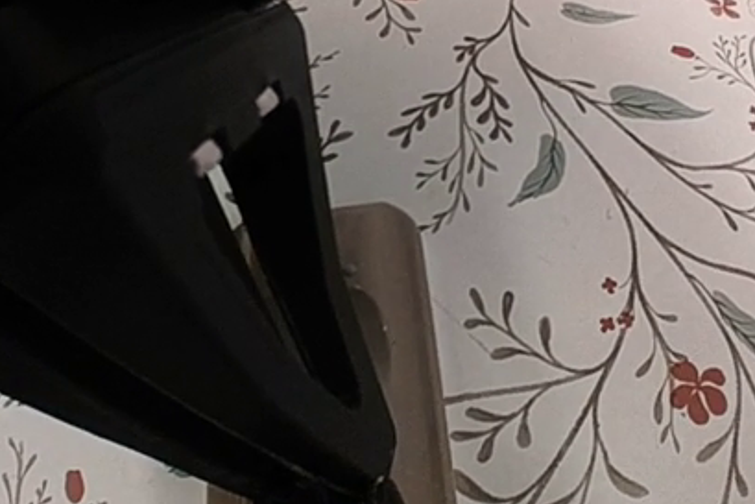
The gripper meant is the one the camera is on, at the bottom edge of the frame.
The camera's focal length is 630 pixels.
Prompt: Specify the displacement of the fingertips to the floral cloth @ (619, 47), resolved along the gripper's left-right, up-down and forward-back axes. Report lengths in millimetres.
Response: right 92, then up 46, then forward 128

